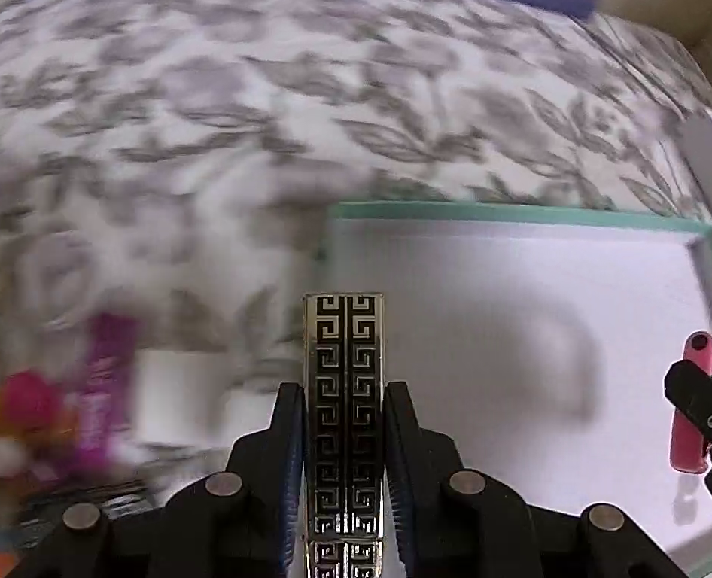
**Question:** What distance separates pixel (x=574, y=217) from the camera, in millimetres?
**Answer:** 250 mm

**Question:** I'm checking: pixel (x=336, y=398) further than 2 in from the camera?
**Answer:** Yes

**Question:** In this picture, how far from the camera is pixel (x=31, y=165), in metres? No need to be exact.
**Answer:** 0.24 m

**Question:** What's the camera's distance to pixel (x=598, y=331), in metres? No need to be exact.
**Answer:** 0.25 m

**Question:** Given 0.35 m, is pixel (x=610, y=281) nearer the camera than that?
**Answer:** Yes

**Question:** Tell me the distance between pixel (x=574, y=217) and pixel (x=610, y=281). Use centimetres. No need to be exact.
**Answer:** 5 cm

